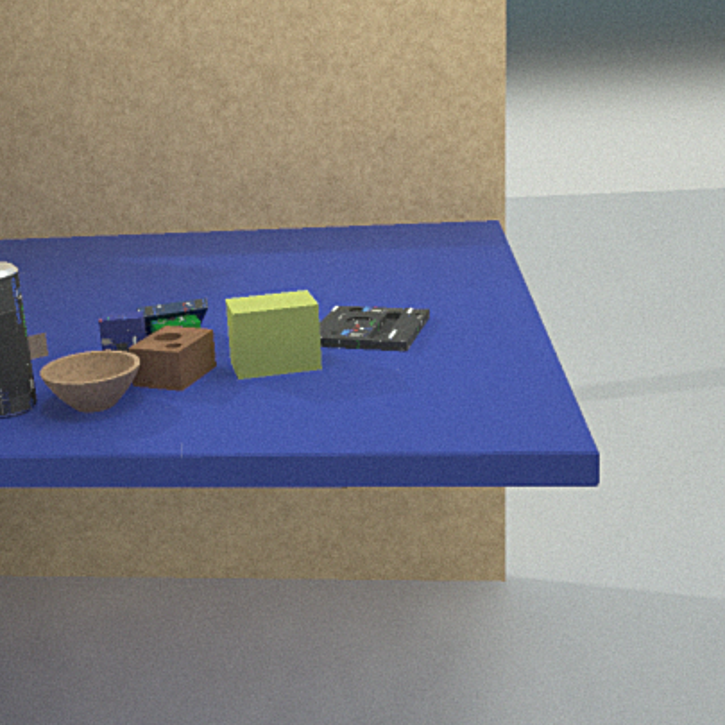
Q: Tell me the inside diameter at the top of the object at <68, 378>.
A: Approx. 8 centimetres
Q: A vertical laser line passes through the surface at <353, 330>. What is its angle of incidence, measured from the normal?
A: Approx. 3°
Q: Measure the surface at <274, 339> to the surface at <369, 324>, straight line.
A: Approx. 15 centimetres
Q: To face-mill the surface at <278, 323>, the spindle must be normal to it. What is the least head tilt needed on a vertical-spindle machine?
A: Approx. 90°
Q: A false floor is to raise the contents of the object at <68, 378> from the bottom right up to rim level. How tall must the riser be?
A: Approx. 3 centimetres
